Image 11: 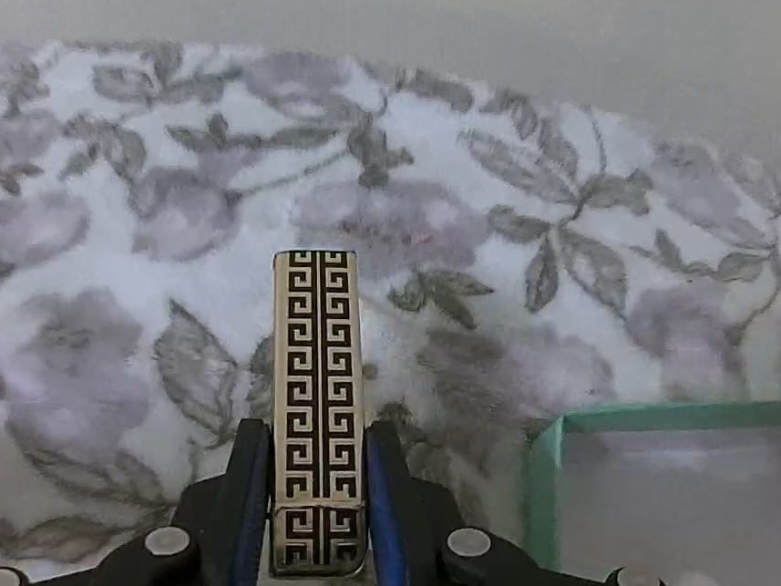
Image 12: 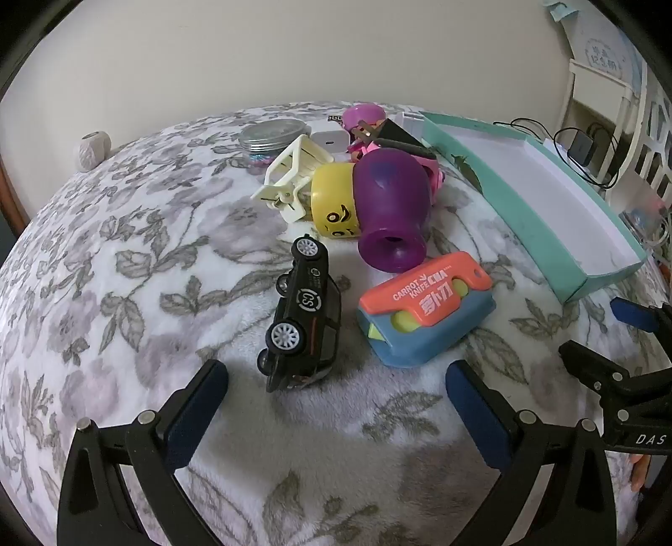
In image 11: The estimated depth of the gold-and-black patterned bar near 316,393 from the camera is 0.125 meters.
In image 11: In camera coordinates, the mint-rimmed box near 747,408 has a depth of 0.136 meters.
